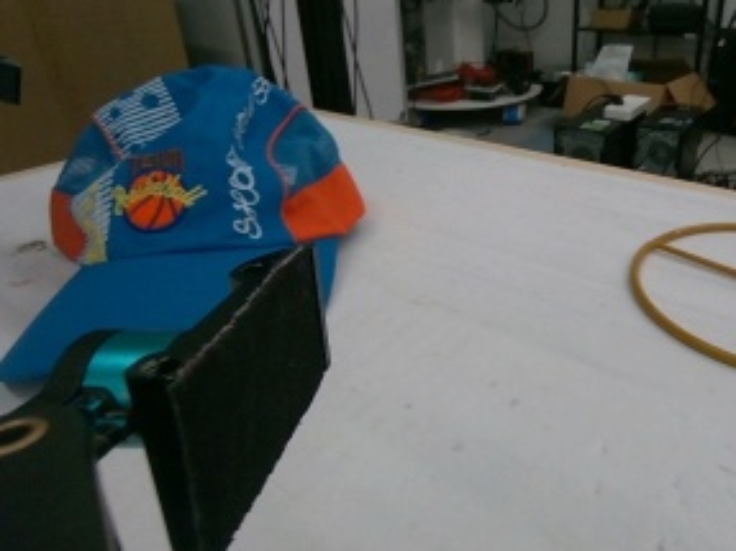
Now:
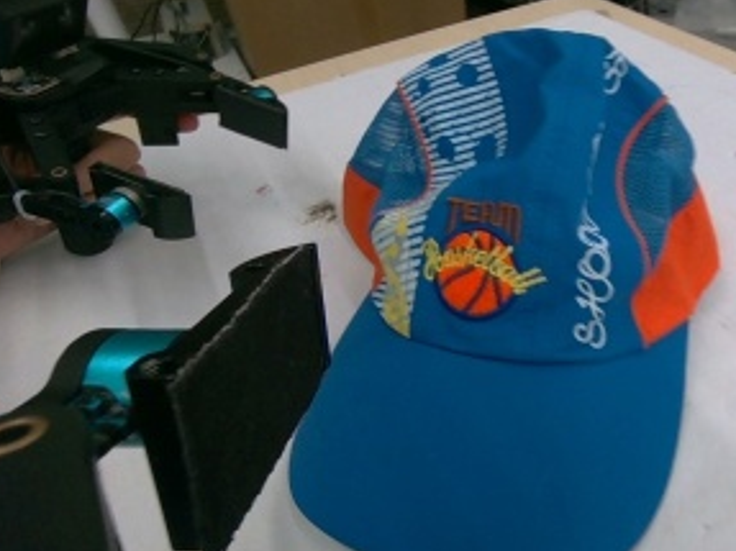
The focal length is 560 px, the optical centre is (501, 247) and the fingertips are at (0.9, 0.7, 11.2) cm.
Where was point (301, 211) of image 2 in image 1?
[10, 247]
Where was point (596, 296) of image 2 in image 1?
[246, 201]
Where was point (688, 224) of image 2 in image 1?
[332, 182]
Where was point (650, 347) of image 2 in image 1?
[299, 242]
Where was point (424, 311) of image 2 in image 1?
[117, 236]
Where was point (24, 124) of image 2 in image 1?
out of view
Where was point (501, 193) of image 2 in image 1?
[168, 144]
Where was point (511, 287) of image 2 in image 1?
[182, 202]
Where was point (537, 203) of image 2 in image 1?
[194, 146]
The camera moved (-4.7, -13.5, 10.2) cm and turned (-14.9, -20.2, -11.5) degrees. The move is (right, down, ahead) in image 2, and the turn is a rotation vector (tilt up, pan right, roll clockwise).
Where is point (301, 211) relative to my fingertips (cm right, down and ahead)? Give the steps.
Same point in image 1: (10, 247)
Lens distortion: small
With the camera's turn undone = (10, 247) rotated by (14.9, 20.2, 11.5) degrees = (292, 46)
Shift in y = 46 - 211 = -165 px
Pixels from centre = 46 - 247 = -201 px
Depth = (focal length * move down - pixels from centre * move ahead) / shift = (560 * (-13.5) - (-201) * 10.2) / (-165) = (-7560 - (-2050.2)) / (-165) = -5509.8 / (-165) = 33.4 cm
Right of the camera = (x - centre x) * depth / focal length = (301 - 501) * 33.4 / 560 = -11.9 cm
Down from the camera = (y - centre y) * depth / focal length = (211 - 247) * 33.4 / 560 = -2.1 cm
From the fingertips = (right, down, depth) - fingertips = (-11.9, -2.1, 33.4) - (0.9, 0.7, 11.2) = (-12.8, -2.8, 22.2) cm
Between the fingers? no
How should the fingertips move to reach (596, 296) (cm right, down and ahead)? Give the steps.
Same point in image 1: (246, 201)
Lens distortion: small
With the camera's turn undone = (246, 201) rotated by (14.9, 20.2, 11.5) degrees = (478, 28)
Shift in y = 28 - 296 = -268 px
Pixels from centre = 28 - 247 = -219 px
Depth = (focal length * move down - pixels from centre * move ahead) / shift = (560 * (-13.5) - (-219) * 10.2) / (-268) = (-7560 - (-2233.8)) / (-268) = -5326.2 / (-268) = 19.9 cm
Right of the camera = (x - centre x) * depth / focal length = (596 - 501) * 19.9 / 560 = 3.4 cm
Down from the camera = (y - centre y) * depth / focal length = (296 - 247) * 19.9 / 560 = 1.7 cm
From the fingertips = (right, down, depth) - fingertips = (3.4, 1.7, 19.9) - (0.9, 0.7, 11.2) = (2.5, 1.0, 8.7) cm
Between the fingers? no
